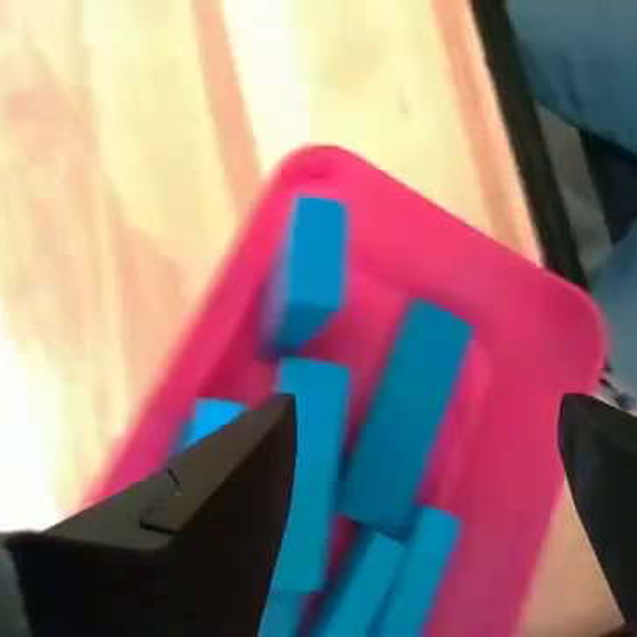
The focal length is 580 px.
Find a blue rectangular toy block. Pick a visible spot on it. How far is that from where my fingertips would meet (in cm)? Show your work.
Where the fingertips would meet: pixel (424, 424), depth ≈ 11.0 cm
Blue rectangular toy block: pixel (353, 604), depth ≈ 19.0 cm
Ahead = object depth - fingertip depth = 19.0 - 11.0 = 8.0 cm
Right of the fingertips ≈ -1.6 cm
Down from the fingertips ≈ 7.4 cm
Distance = √(ahead² + right² + down²) = √(8.0² + (-1.6)² + 7.4²) = 11.0 cm
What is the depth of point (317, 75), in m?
0.260
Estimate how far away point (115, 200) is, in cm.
22.2
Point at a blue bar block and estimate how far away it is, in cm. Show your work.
Pixel: (314, 379)
Opposite edges: (308, 592), (314, 362)
Apparent size = √((314 - 308)² + (592 - 362)²) = 230 px
Physical size ≈ 7.3 cm
Distance = focal length · physical size / apparent size = 580 · 7.3 / 230 = 18.4 cm
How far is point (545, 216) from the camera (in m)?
0.280
